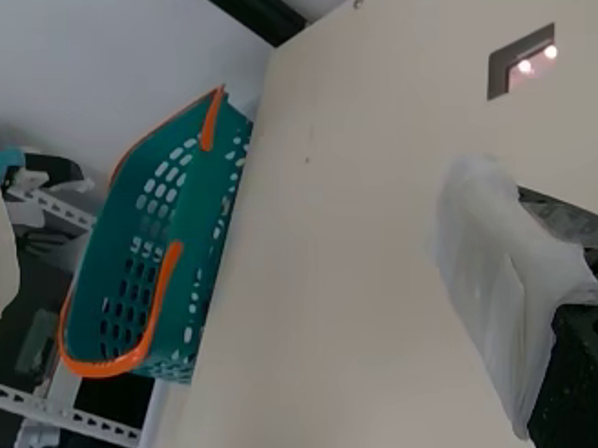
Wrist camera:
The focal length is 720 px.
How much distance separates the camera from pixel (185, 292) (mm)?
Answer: 807 mm
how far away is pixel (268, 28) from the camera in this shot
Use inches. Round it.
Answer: 37 in
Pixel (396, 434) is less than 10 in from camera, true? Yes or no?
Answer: No
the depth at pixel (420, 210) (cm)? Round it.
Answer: 60 cm
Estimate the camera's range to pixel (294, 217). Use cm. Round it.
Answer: 74 cm
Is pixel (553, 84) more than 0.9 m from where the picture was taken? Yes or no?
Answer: No
